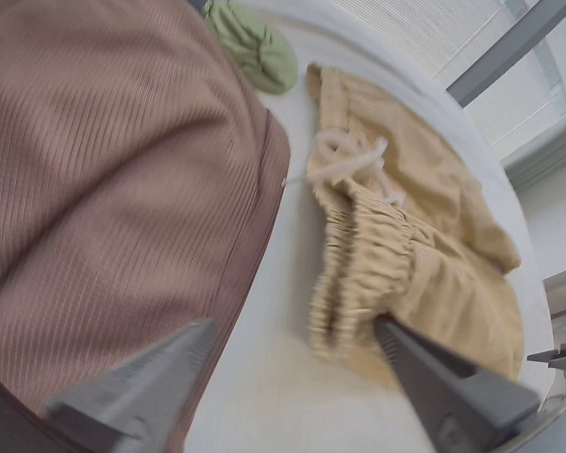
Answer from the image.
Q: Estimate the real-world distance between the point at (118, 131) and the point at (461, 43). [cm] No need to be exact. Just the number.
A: 156
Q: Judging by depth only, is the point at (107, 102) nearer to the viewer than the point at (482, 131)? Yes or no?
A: Yes.
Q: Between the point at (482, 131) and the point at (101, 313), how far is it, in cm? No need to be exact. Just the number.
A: 187
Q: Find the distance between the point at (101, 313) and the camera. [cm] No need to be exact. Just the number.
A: 7
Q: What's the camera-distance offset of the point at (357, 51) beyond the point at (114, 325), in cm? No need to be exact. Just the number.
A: 30
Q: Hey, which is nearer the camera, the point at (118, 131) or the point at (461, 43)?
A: point at (118, 131)
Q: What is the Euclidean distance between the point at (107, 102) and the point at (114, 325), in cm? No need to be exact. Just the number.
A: 9
